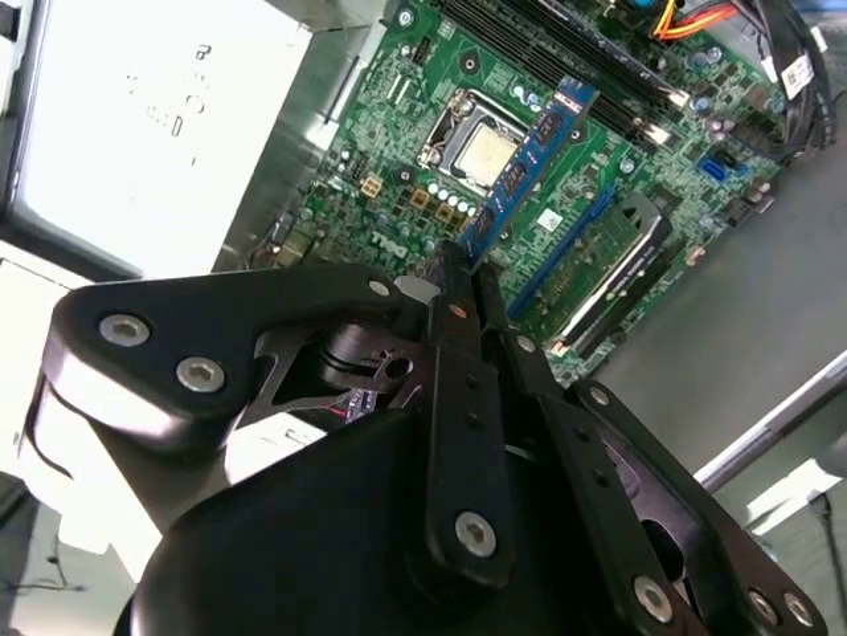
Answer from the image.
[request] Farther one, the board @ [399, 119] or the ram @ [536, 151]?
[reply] the board
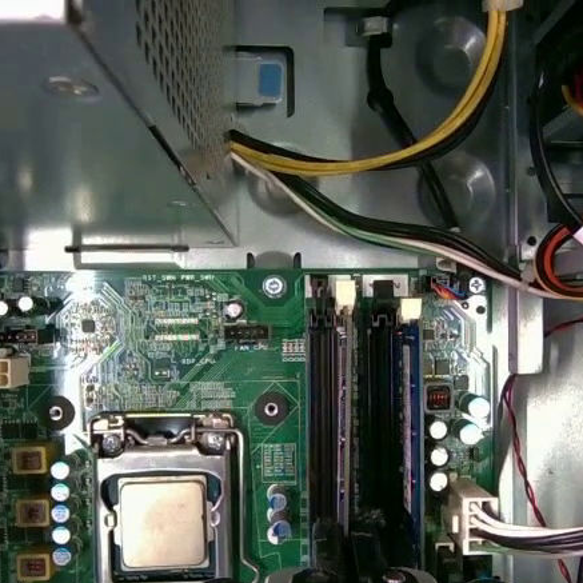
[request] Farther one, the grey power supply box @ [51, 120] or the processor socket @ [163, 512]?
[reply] the processor socket
